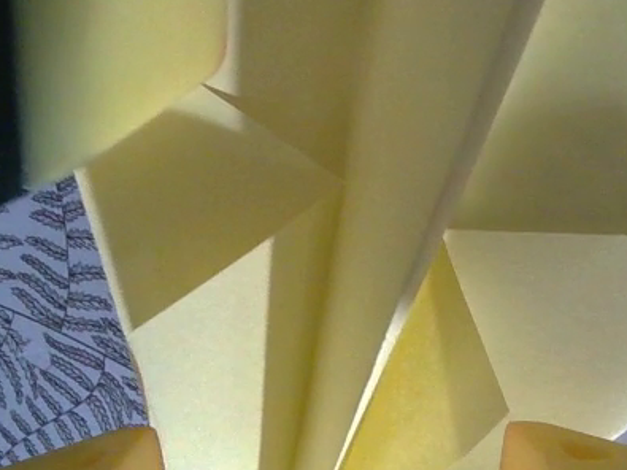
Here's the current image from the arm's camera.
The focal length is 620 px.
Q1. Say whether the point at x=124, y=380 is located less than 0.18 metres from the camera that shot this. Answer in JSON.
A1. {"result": true}

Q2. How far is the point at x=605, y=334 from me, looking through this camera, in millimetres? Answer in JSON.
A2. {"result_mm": 95}

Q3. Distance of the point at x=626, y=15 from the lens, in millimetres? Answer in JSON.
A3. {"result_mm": 90}

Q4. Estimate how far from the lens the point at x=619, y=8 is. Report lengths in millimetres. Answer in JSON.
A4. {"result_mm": 90}

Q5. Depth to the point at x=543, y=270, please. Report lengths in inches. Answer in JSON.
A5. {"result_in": 3.8}

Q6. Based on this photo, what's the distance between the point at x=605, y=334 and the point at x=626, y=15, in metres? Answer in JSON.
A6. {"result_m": 0.048}

